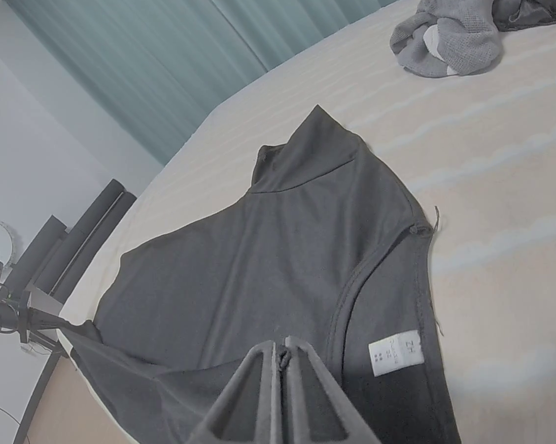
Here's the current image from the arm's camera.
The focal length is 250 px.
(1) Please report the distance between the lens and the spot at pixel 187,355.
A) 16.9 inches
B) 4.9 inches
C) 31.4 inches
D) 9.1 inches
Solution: D) 9.1 inches
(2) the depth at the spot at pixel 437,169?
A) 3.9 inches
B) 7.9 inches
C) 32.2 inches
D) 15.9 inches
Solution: B) 7.9 inches
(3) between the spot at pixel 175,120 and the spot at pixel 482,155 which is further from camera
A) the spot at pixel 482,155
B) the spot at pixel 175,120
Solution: B) the spot at pixel 175,120
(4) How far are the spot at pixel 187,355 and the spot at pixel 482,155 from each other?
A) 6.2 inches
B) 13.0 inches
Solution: B) 13.0 inches
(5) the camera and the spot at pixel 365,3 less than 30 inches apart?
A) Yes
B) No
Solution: B) No
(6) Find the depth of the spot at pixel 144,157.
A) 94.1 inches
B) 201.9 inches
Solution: A) 94.1 inches
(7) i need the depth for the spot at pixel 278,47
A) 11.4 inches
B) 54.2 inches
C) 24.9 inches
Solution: B) 54.2 inches
